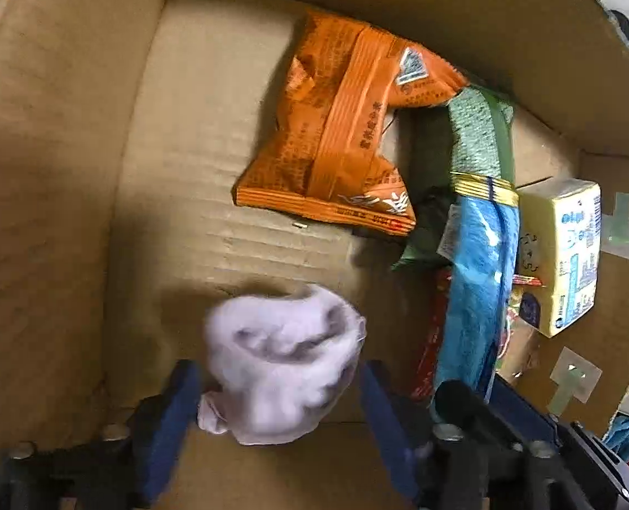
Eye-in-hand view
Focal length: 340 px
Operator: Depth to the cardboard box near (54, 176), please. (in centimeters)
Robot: Around 7.9 centimeters
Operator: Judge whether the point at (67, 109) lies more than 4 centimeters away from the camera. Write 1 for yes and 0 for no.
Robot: 1
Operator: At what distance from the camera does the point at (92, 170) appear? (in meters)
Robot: Around 0.105 meters
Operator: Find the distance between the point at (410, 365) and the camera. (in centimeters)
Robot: Around 20.7 centimeters
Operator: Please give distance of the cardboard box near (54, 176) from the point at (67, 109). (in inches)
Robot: Around 0.9 inches
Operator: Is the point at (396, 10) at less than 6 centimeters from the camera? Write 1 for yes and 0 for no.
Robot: 0
